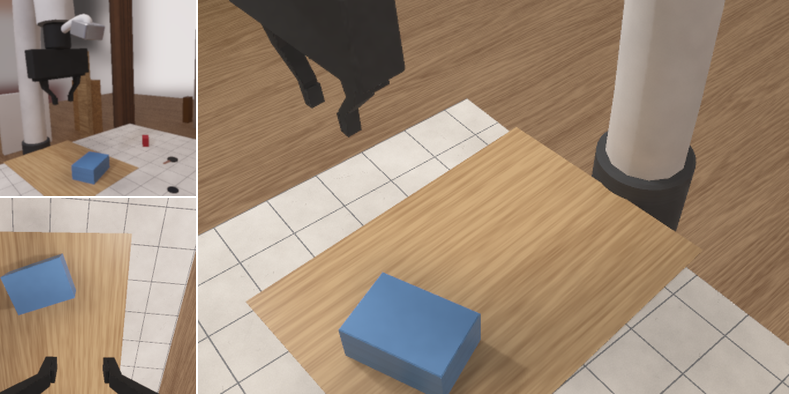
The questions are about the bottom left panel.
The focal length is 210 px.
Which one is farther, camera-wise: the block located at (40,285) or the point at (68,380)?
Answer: the point at (68,380)
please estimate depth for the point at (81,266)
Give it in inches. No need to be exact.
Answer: 12 inches
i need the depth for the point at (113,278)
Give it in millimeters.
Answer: 303 millimeters
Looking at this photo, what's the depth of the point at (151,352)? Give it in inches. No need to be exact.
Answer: 14 inches
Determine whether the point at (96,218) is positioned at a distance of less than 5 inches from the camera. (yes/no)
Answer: no
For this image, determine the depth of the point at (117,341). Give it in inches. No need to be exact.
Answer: 13 inches
